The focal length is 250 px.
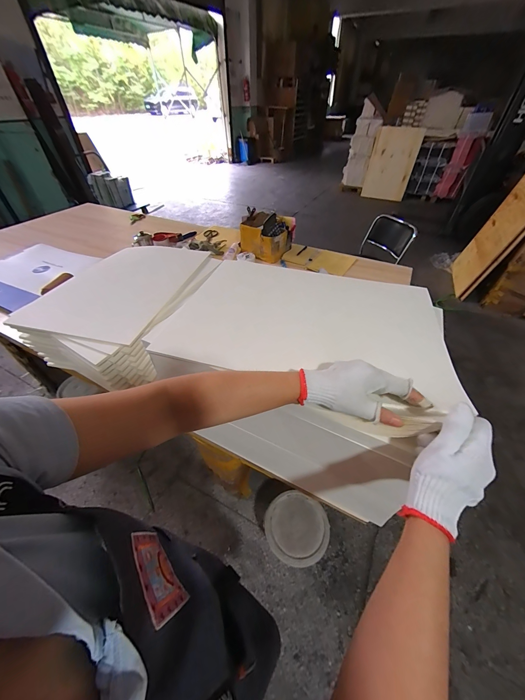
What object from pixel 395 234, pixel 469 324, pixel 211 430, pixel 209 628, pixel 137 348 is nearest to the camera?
pixel 209 628

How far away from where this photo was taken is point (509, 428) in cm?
152.5

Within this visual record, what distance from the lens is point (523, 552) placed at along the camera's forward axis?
3.650 feet

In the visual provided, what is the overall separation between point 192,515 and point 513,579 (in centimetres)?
141.8

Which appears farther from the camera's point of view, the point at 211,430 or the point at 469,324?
the point at 469,324

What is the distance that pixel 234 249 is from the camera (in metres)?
1.34

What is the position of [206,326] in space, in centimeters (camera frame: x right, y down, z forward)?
(-16.5, -6.9, 74.2)

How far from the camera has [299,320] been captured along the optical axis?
671mm

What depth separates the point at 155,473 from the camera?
4.426 ft

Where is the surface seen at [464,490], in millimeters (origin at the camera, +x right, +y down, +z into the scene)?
(211, 147, 265)

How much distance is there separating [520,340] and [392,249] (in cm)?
149.1

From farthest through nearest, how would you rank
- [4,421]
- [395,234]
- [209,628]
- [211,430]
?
1. [395,234]
2. [211,430]
3. [209,628]
4. [4,421]

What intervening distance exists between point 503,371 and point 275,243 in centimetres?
189.4

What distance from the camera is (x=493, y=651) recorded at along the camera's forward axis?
3.039 feet

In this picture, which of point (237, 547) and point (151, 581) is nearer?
point (151, 581)

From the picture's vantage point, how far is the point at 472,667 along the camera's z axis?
2.967ft

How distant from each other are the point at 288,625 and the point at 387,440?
44.33 inches

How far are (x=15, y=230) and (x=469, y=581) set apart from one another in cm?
300.5

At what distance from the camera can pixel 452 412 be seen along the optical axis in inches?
11.72

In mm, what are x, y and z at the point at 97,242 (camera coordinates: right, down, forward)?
(-1002, -652, 1538)

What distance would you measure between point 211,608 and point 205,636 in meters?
0.04

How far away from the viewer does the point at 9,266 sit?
3.963 ft
